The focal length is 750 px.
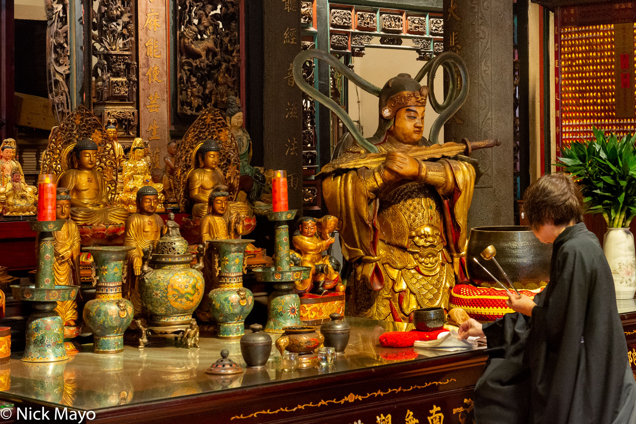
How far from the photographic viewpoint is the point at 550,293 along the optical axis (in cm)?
195

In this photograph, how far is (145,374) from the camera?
2135 mm

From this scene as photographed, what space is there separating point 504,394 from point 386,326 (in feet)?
2.73

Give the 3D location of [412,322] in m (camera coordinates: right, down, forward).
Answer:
(0.43, 0.50, 3.43)

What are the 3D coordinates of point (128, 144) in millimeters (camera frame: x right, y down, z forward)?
(-1559, -557, 6184)

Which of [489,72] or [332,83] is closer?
[489,72]

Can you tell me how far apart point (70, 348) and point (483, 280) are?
4.81 feet

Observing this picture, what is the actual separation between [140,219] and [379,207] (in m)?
1.31

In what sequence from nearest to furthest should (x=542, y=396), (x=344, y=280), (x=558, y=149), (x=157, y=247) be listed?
(x=542, y=396) < (x=157, y=247) < (x=344, y=280) < (x=558, y=149)

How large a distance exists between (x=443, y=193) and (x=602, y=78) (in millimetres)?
3793

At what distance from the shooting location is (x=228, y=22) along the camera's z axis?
6727 millimetres

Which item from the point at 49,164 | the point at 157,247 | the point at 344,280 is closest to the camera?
the point at 157,247

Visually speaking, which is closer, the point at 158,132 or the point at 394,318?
the point at 394,318

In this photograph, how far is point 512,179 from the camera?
4.54 meters

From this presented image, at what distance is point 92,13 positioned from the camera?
6.16m

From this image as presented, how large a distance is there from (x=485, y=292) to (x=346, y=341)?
0.66m

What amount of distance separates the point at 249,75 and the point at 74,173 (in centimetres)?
392

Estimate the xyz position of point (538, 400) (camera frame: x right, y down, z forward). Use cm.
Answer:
(57, 49, 195)

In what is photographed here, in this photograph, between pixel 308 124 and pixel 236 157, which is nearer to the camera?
pixel 236 157

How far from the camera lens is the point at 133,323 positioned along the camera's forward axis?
261cm

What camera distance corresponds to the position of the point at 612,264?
3.11 meters

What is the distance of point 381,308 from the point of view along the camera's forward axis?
3.52 metres

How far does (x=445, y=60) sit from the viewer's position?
381cm
